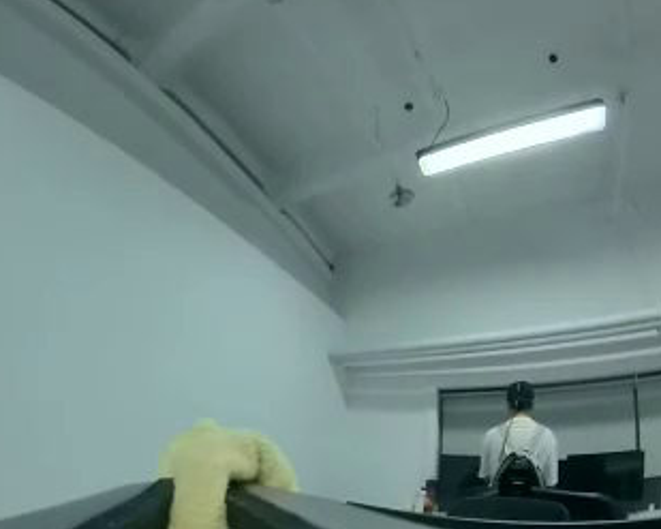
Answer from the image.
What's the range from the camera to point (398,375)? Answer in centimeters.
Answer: 323.9 centimeters
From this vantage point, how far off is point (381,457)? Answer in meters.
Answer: 2.920 meters
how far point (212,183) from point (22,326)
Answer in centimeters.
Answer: 191.5 centimeters
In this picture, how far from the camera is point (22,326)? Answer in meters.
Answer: 0.738 meters
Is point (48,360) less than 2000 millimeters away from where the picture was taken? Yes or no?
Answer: yes
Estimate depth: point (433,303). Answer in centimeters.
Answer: 329.8 centimeters
